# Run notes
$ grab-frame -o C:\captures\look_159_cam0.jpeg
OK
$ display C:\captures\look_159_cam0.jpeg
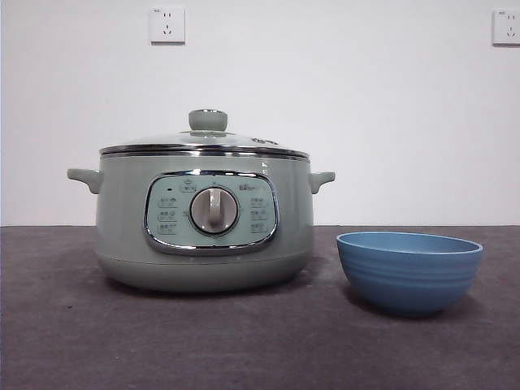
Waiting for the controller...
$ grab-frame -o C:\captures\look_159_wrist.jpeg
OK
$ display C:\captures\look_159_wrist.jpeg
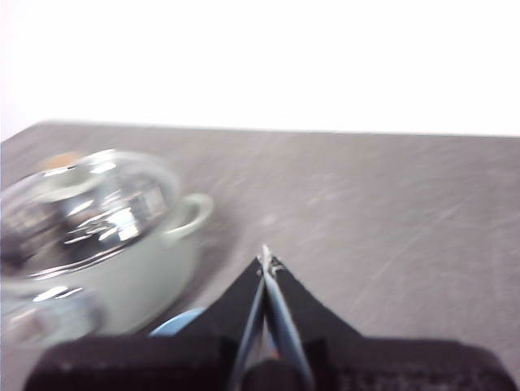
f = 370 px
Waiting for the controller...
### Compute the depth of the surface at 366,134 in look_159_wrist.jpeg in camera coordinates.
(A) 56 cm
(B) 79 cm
B

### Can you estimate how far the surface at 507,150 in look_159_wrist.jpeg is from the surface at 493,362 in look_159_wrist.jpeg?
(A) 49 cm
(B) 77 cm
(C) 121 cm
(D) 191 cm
B

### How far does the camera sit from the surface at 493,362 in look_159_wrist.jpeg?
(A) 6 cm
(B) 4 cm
A

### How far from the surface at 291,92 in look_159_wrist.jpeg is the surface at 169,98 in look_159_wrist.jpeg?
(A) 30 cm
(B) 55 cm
A

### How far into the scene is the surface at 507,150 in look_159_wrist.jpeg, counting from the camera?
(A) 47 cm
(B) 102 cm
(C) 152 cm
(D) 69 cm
D

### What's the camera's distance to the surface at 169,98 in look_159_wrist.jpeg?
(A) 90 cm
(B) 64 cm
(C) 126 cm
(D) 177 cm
A

